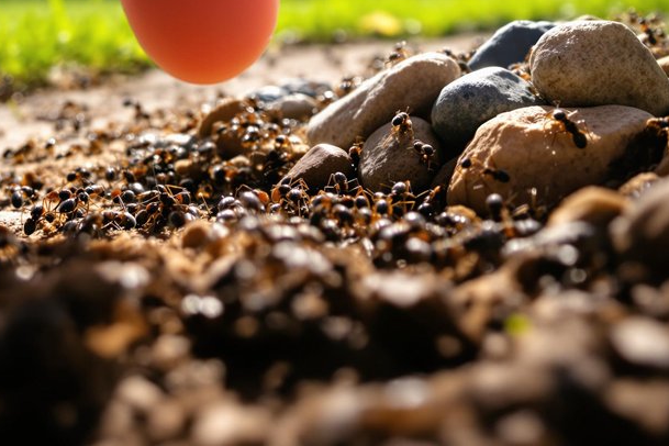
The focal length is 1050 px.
Of the two, the smooth stone at x=545, y=154 and the tan pebble at x=590, y=208, the one nearest the camera is the tan pebble.
distance from the gray pebble at x=599, y=68 to the smooth stone at x=545, y=154 is roughly 1.6 cm
